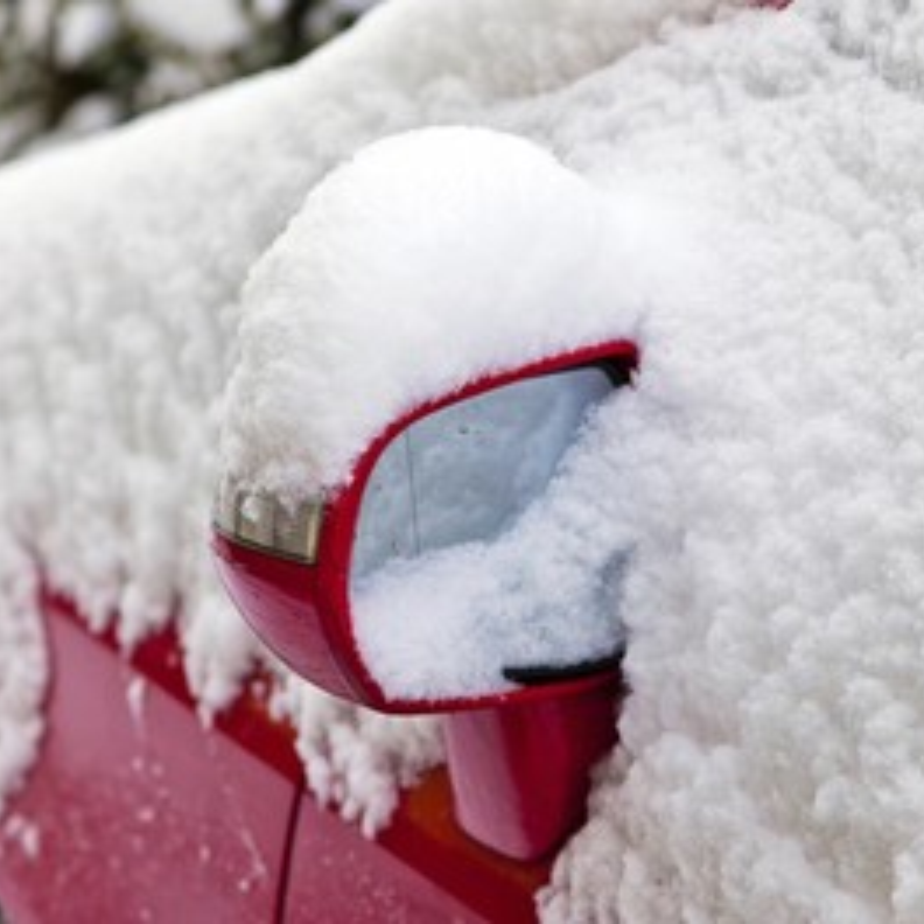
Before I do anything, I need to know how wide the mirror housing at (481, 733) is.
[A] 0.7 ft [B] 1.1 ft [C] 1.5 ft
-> [A]
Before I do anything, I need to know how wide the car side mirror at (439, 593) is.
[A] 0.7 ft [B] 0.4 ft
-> [A]
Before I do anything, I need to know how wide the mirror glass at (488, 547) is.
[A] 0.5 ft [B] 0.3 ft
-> [A]
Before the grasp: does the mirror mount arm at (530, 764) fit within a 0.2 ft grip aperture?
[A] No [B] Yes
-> [A]
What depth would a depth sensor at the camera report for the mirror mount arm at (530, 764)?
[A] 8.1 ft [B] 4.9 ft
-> [B]
